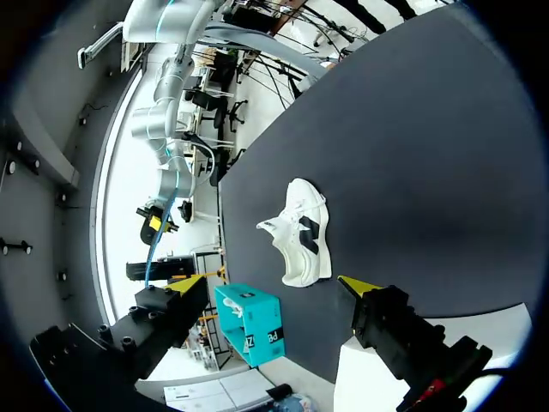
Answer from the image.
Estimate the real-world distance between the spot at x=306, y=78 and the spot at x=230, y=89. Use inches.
Roughly 142.7 inches.
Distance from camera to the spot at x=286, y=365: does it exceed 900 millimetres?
Yes.
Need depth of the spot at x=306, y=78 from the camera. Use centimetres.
I'd say 107.2 centimetres.
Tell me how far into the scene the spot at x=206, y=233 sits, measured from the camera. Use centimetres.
Roughly 329.3 centimetres from the viewpoint.
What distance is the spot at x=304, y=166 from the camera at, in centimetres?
It's 53.1 centimetres away.
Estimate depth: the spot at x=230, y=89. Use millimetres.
I'd estimate 3745 millimetres.
